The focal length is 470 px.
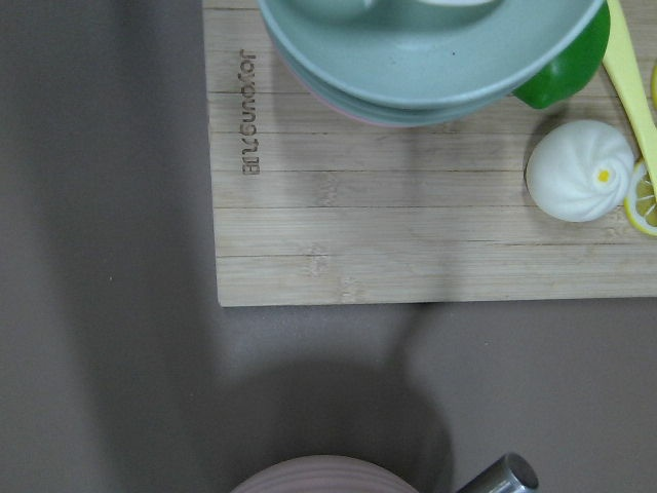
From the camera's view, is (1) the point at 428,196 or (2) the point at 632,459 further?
(2) the point at 632,459

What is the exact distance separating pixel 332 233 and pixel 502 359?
0.516ft

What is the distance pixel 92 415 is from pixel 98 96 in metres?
0.213

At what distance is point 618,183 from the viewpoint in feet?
0.874

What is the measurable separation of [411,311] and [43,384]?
255 millimetres

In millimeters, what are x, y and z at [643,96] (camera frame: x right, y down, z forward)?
(189, -90, 285)

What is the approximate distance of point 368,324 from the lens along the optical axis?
1.076 ft

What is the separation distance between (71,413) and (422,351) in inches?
9.73

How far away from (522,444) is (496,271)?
5.64 inches

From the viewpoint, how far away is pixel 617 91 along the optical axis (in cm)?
28.6

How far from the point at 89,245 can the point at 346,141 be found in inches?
6.97

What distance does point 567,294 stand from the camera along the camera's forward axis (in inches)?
12.51

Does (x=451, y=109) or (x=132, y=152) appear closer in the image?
(x=451, y=109)

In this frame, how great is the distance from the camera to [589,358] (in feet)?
1.130

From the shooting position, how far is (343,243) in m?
0.300

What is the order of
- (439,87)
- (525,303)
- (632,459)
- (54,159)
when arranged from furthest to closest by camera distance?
(632,459), (525,303), (54,159), (439,87)

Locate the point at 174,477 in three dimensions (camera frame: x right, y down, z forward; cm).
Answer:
(-11.2, 16.7, 34.1)

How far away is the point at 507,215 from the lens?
0.303m

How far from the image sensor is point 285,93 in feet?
0.913

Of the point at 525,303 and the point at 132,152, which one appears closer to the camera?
the point at 132,152

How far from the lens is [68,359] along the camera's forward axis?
319mm

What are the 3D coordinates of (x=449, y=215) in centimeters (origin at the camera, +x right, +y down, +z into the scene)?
(7.6, -1.9, 30.0)

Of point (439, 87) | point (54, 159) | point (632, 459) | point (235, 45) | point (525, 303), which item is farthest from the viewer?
point (632, 459)
